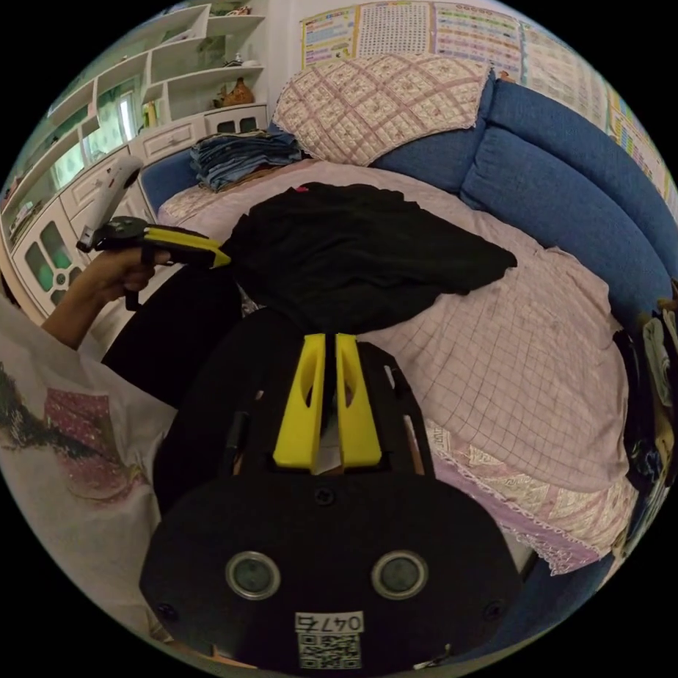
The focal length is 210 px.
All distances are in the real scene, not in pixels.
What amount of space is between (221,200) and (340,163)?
625mm

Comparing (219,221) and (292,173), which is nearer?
(219,221)

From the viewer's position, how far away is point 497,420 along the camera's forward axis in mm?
221

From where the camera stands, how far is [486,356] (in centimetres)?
27.2

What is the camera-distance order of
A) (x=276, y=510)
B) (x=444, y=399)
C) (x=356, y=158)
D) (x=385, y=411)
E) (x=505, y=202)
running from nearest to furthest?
1. (x=276, y=510)
2. (x=385, y=411)
3. (x=444, y=399)
4. (x=505, y=202)
5. (x=356, y=158)

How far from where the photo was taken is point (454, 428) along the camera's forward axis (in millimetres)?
225

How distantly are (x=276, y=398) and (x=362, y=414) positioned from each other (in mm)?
35

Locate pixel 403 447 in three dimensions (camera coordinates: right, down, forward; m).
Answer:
(0.022, 0.037, 0.062)

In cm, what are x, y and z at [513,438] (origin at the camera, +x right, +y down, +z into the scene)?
(24.0, 13.7, 20.4)

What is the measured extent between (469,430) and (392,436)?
232 millimetres

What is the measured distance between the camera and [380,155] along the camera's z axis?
70.6 cm

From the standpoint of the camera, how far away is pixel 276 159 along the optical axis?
32.19 inches

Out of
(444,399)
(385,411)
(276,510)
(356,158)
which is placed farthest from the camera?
(356,158)

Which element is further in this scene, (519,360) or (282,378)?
(519,360)

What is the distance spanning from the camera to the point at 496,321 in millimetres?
306

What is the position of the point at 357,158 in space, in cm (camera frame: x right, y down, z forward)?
(8.8, -86.9, 77.4)

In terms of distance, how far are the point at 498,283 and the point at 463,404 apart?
29.8 centimetres

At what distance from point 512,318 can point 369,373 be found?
1.271ft

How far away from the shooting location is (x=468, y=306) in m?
0.323

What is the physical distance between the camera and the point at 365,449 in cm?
6.2

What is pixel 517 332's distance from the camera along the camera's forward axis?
0.959 feet

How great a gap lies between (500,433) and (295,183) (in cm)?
97.6
